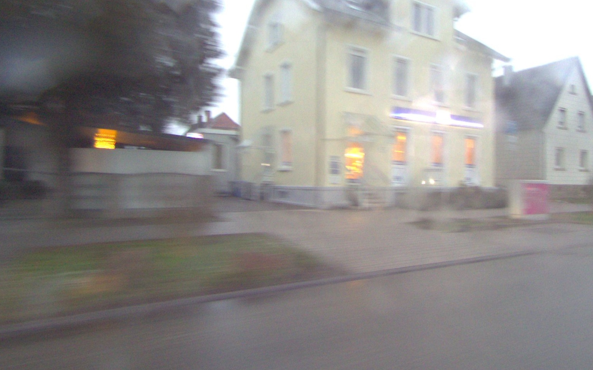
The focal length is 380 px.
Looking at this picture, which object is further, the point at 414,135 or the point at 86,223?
the point at 414,135

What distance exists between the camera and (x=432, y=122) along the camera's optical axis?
2005 centimetres

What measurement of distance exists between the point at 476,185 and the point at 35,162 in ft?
79.5

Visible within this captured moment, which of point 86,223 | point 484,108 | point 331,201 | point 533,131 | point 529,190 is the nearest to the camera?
point 86,223

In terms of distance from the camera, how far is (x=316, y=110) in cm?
1732

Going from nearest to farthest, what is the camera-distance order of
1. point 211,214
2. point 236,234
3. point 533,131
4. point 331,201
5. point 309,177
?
point 211,214
point 236,234
point 331,201
point 309,177
point 533,131

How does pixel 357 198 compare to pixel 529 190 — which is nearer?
pixel 529 190

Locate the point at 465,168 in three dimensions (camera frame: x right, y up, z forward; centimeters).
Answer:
(996, 93, 2167)

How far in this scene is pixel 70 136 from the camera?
10.8 metres

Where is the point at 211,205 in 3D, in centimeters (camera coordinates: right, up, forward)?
(-154, -35, 704)

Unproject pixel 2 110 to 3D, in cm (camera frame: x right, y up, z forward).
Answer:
(-944, 232, 1272)

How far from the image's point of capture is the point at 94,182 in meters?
12.5

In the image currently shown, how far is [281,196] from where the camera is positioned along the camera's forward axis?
2048 cm

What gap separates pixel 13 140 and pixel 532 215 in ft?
84.7

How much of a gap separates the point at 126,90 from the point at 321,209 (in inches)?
324

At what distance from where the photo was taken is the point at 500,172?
88.9ft

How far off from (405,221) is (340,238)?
12.4 feet

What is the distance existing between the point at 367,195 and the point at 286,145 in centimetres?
618

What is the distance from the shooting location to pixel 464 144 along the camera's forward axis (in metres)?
21.4

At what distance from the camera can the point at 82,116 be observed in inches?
450

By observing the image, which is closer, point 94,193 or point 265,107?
point 94,193

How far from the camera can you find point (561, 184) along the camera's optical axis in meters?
26.0

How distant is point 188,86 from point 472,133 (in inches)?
682
